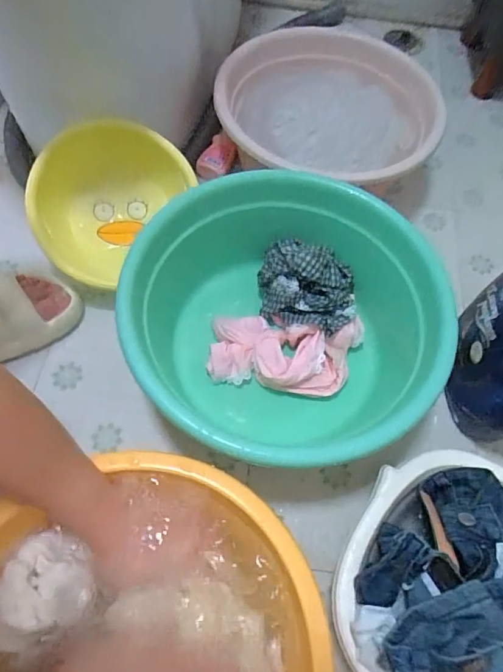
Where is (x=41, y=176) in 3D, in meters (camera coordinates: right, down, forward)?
(-0.306, -0.233, 0.658)

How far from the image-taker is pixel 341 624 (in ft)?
1.42

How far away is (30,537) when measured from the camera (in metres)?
0.44

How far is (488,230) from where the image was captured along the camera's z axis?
0.78 meters

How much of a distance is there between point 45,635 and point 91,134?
0.60 m

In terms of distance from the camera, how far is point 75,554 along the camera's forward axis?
17.13 inches

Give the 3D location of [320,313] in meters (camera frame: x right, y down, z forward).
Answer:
(0.096, -0.031, 0.634)

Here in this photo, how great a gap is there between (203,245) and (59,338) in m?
0.25

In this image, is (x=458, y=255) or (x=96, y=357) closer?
(x=96, y=357)

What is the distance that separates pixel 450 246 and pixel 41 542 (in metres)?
0.72

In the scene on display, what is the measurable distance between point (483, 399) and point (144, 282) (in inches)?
17.17

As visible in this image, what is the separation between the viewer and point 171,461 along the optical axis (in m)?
0.45

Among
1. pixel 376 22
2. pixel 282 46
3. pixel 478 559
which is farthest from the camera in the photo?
pixel 376 22

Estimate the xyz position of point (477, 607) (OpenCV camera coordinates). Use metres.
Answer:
(0.190, 0.228, 0.380)

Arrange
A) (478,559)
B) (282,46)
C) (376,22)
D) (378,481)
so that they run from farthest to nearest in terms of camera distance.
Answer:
(376,22), (282,46), (378,481), (478,559)

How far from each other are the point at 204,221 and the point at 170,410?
276mm

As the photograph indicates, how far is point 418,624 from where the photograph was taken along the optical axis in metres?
0.39

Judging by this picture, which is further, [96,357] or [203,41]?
[203,41]

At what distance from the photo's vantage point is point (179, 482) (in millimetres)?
450

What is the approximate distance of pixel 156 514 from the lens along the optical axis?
1.426 ft

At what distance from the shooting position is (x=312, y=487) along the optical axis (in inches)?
22.37

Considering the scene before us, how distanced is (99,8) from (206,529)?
0.82m
